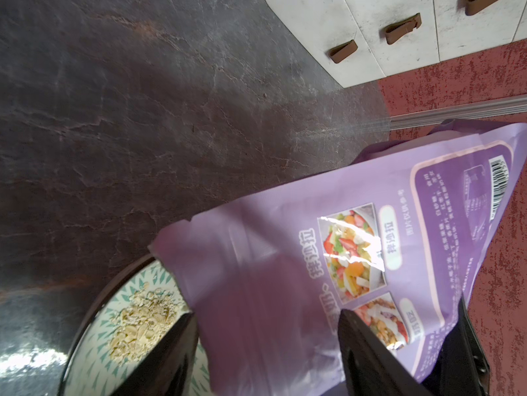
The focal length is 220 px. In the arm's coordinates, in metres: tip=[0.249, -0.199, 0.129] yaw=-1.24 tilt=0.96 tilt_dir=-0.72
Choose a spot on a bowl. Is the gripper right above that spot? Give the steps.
Bowl: at (91, 325)
Going straight down, the gripper lands at: (268, 322)
Error right in the image ≈ -0.046 m
Error up in the image ≈ -0.002 m
Image right, in the arm's axes = (cos(yaw), sin(yaw)) = (cos(-1.24), sin(-1.24)) = (0.325, -0.946)
Image up, in the arm's axes = (-sin(yaw), cos(yaw)) = (0.946, 0.325)
Move = error right × image right + error up × image up = -0.046 × (0.325, -0.946) + (-0.002) × (0.946, 0.325) = (-0.017, 0.043) m
Target = tip + move = (0.249, -0.199) + (-0.017, 0.043) = (0.232, -0.156) m
Length of the move = √((-0.017)² + 0.043²) = 0.046 m
Lined up (within 0.02 m)? 0.046 ≥ 0.02, so no
